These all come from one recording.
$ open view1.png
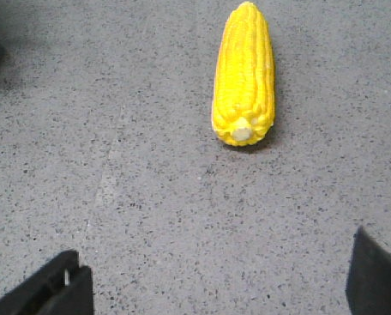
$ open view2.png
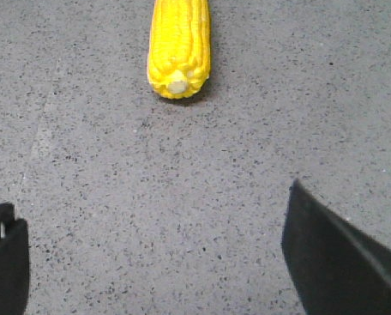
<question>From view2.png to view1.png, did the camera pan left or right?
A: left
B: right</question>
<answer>A</answer>
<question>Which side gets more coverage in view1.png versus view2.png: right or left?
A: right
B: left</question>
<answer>B</answer>
